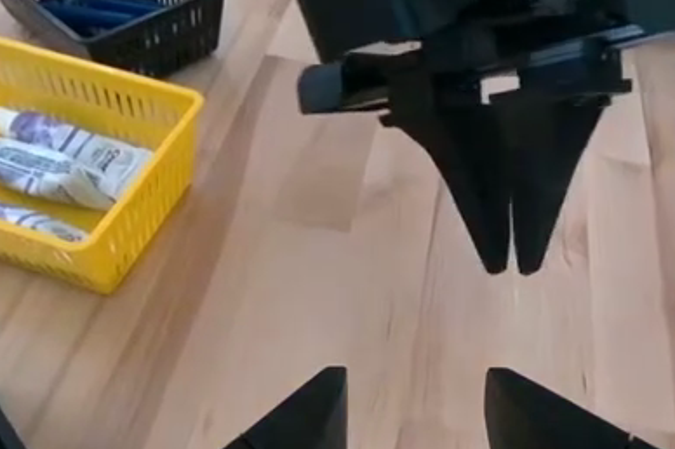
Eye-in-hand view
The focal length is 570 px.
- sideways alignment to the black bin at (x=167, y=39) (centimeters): 14.0 left
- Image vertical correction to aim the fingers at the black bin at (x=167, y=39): up
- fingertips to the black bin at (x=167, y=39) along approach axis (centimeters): 29.7
